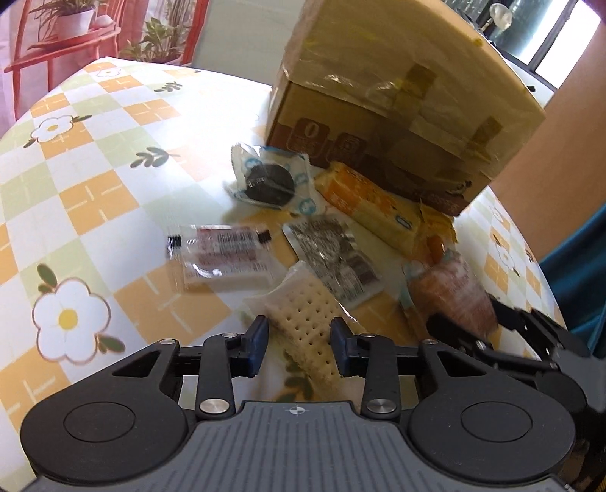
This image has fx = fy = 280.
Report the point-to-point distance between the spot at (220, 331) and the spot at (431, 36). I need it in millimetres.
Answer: 266
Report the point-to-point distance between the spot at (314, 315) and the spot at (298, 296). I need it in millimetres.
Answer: 14
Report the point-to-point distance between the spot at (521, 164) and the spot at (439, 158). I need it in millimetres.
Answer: 441
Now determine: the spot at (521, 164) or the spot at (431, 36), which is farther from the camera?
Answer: spot at (521, 164)
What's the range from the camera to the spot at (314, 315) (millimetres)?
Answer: 151
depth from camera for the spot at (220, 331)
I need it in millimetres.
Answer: 154
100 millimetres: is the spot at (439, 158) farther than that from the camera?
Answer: yes
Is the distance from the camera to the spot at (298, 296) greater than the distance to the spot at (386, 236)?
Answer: no
